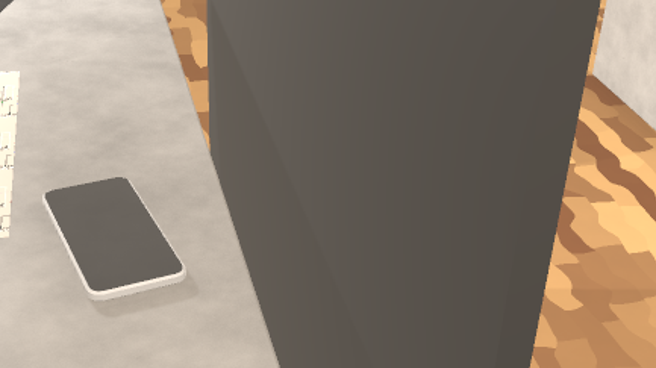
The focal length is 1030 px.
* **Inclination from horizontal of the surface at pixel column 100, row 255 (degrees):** 0
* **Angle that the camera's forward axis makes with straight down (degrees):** 60
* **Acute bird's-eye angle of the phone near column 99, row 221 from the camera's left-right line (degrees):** 63
